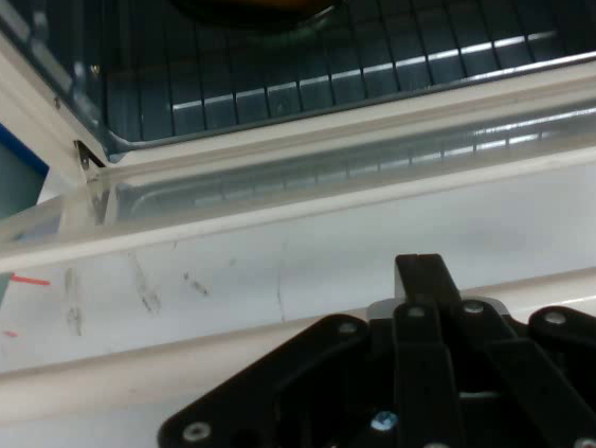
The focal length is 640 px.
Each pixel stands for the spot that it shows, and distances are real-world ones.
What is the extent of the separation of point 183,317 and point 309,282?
0.10 metres

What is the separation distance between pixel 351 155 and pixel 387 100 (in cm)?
4.8

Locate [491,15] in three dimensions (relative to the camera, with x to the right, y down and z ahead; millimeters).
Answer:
(146, -157, 480)

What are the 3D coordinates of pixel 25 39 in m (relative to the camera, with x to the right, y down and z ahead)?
(-0.158, -0.107, 0.379)

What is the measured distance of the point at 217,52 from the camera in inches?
19.91

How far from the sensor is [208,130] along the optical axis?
18.90 inches

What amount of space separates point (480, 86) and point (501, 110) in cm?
2.4

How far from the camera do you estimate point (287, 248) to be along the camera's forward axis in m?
0.49

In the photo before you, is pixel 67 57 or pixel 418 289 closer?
pixel 418 289

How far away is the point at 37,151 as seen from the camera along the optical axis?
43.1 cm

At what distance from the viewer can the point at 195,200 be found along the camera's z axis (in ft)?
1.56

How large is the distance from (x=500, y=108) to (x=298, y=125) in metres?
0.15

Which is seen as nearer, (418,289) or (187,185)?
(418,289)

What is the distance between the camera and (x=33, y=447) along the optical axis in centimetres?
44.6

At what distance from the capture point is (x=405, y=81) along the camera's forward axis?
478 millimetres

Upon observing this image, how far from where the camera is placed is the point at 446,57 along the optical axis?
475 millimetres
